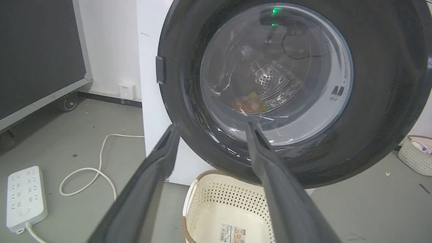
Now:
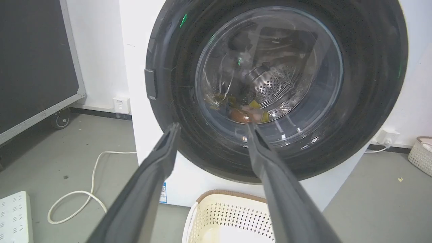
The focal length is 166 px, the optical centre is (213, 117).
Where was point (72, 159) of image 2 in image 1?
[80, 139]
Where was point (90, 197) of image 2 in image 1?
[98, 174]
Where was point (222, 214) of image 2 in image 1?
[219, 193]
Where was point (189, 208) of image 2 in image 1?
[188, 186]
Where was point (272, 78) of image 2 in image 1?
[272, 71]
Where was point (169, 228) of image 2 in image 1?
[170, 203]
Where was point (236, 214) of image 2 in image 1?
[231, 193]
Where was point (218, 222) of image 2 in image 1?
[215, 200]
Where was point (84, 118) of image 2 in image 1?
[90, 102]
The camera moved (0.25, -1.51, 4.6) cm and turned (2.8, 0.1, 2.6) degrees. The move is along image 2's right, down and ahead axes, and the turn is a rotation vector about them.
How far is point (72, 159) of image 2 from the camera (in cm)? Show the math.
Same point in image 1: (80, 139)
Lens distortion: small
Corrected for the turn = (80, 139) rotated by (-2.8, -0.1, -2.6) degrees = (80, 153)
Disparity in x = 80 - 72 = 8 px, too small to triangulate
Depth ≈ 75.8 cm
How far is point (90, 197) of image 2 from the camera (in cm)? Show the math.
Same point in image 1: (98, 174)
Lens distortion: small
Corrected for the turn = (98, 174) rotated by (-2.8, -0.1, -2.6) degrees = (98, 189)
Disparity in x = 98 - 90 = 8 px, too small to triangulate
Depth ≈ 59.9 cm
